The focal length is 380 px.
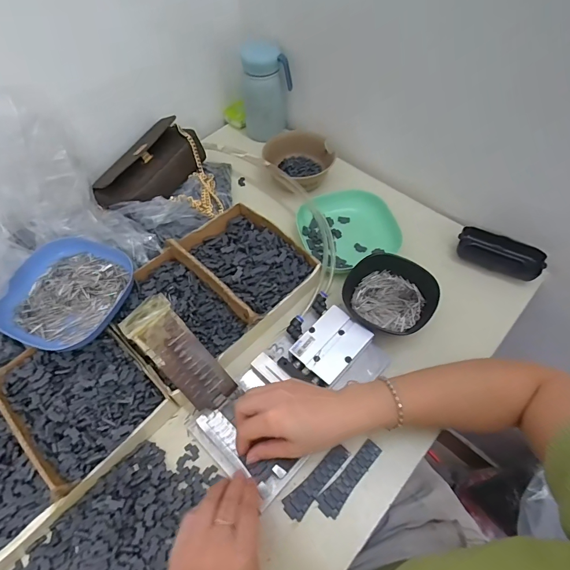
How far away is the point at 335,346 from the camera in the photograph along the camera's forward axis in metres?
0.438

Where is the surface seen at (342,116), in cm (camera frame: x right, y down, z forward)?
(9.4, -27.5, 61.5)

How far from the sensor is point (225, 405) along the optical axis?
1.367ft

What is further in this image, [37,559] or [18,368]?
[18,368]

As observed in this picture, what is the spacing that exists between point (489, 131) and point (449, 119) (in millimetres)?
74

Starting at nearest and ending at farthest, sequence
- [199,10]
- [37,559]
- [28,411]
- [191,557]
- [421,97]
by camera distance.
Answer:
[191,557]
[37,559]
[28,411]
[421,97]
[199,10]

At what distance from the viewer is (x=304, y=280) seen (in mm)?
482

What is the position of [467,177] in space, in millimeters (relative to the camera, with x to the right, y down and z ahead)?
(225, -132, 465)

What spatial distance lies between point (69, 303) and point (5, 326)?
2.65 inches

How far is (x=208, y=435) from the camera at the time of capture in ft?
1.311

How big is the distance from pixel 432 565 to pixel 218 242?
1.402 ft

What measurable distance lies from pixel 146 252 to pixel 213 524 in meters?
0.337

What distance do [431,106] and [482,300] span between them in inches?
10.38

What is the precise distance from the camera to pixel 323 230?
511mm

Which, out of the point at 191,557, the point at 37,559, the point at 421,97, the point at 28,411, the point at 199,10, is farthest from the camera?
the point at 199,10

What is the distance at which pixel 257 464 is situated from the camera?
1.249ft

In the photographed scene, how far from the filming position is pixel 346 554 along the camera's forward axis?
35.7cm

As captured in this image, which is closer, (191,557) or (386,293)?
(191,557)

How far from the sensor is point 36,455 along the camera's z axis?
0.355 metres

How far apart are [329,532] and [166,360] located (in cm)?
23.6

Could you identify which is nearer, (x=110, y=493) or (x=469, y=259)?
(x=110, y=493)

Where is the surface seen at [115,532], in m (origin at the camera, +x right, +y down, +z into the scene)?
(-0.161, 0.236, 0.360)

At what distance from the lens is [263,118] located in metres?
0.669
